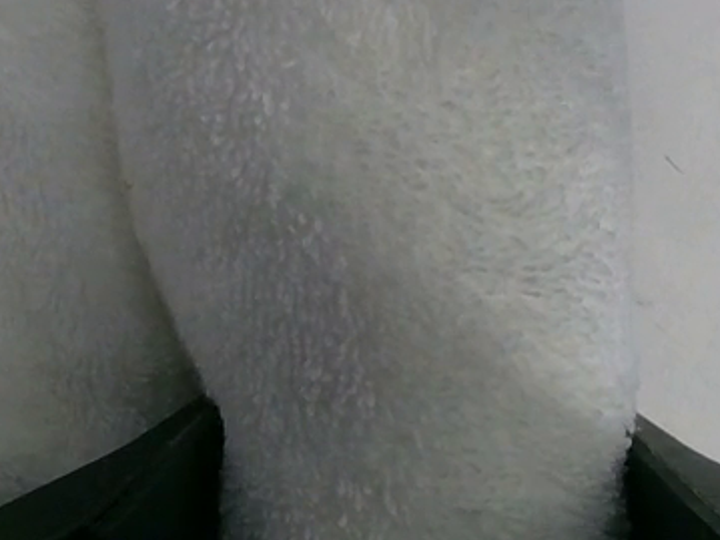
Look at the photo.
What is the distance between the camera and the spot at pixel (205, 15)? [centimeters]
13 cm

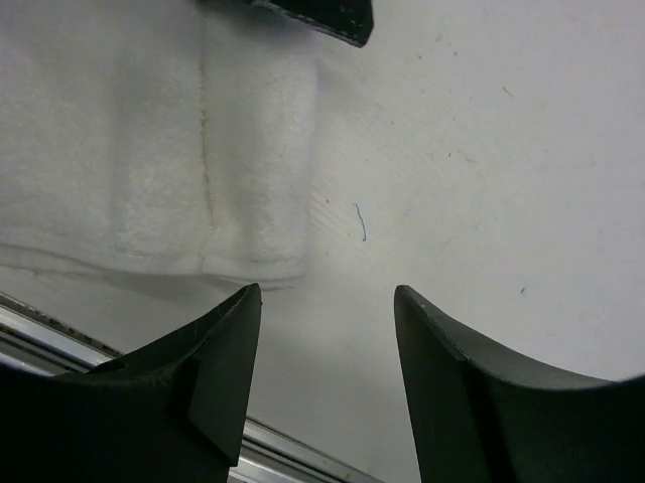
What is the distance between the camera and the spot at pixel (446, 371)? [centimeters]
8 cm

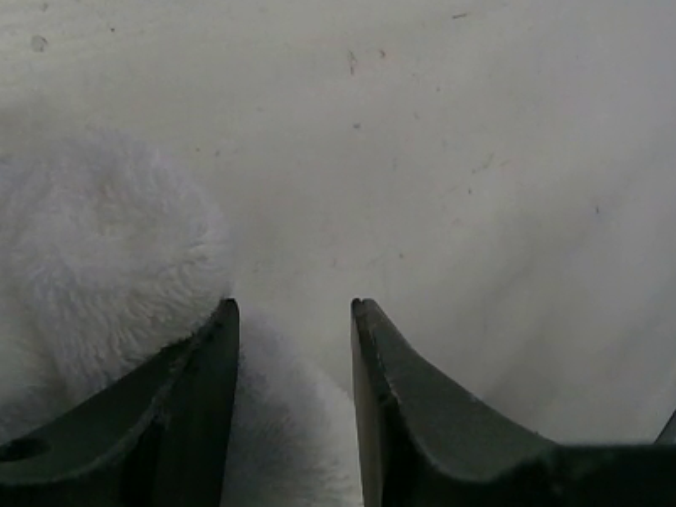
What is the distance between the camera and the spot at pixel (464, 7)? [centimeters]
24 cm

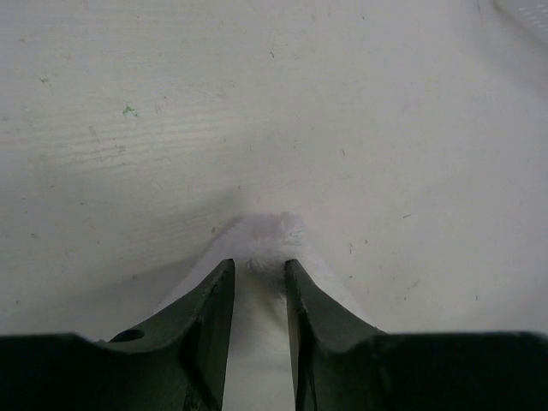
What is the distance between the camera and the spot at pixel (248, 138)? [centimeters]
18 cm

